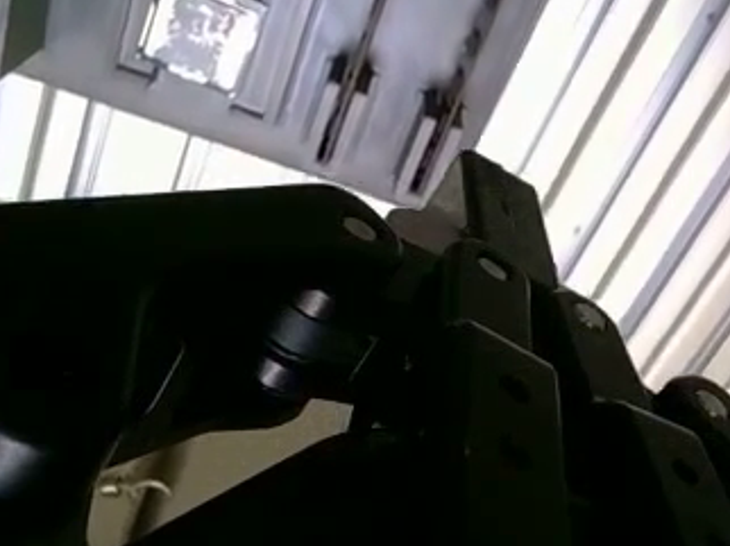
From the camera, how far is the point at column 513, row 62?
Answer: approximately 32.5cm
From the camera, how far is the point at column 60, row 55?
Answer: approximately 33.4cm
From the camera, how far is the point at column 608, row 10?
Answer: approximately 31.4cm
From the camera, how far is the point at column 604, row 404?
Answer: approximately 10.3cm
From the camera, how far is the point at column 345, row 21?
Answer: approximately 31.8cm
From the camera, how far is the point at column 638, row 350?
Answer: approximately 39.2cm
